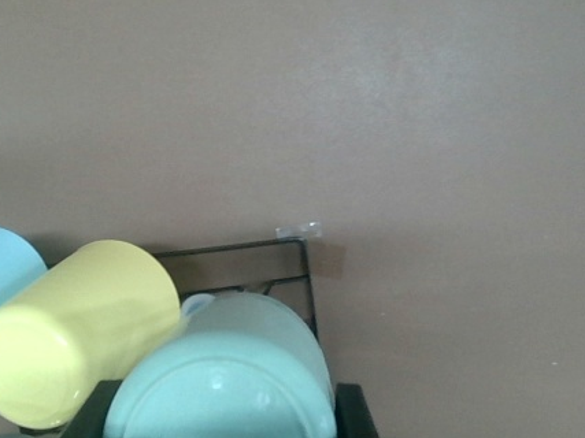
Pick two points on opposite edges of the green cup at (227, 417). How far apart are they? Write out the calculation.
True size ≈ 5.4 cm
Edge pixels: (107, 417), (334, 417)
Apparent size = 334 − 107 = 227 px
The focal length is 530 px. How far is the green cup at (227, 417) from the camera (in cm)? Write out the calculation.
Depth = focal length × true size / apparent size = 530 × 5.4 / 227 = 12.6 cm
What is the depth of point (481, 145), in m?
0.352
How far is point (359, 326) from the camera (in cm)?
37.3
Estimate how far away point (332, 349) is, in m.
0.376
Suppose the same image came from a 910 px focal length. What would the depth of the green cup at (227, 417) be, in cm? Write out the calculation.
Depth = focal length × true size / apparent size = 910 × 5.4 / 227 = 21.6 cm
